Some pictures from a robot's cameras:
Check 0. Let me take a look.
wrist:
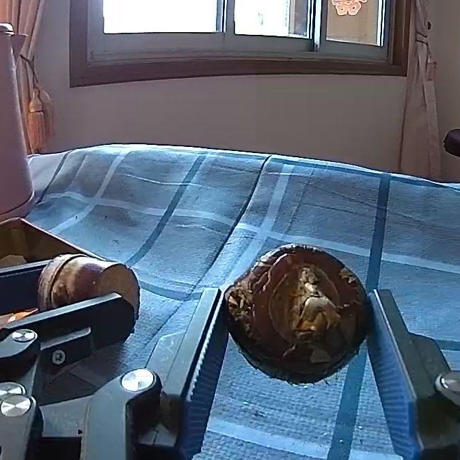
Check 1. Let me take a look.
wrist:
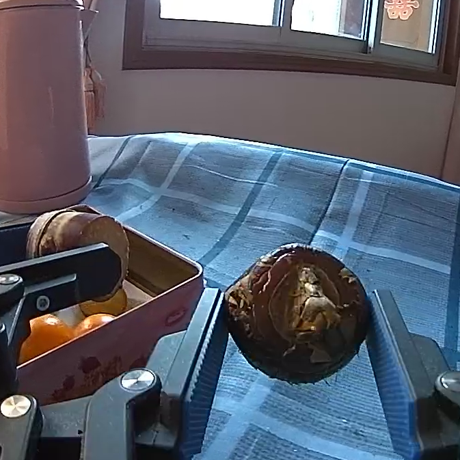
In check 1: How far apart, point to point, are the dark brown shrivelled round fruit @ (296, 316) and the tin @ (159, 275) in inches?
Roughly 8 inches in a straight line.
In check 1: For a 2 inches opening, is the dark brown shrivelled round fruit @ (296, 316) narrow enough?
yep
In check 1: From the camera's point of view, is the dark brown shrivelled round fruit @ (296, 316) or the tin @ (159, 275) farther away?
That would be the tin.
